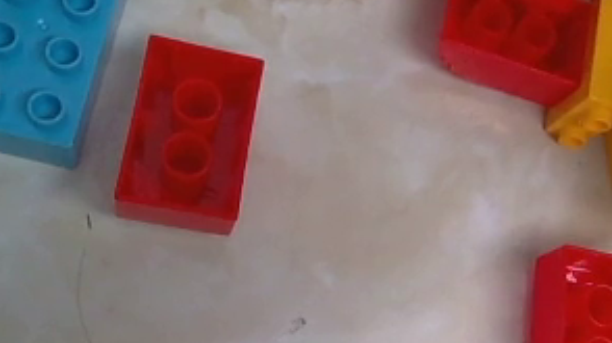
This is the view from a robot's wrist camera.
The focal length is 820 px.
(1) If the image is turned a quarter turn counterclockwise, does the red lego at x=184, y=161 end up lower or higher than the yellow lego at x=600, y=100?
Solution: lower
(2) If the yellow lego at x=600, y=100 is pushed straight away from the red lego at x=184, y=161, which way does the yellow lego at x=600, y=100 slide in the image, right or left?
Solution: right
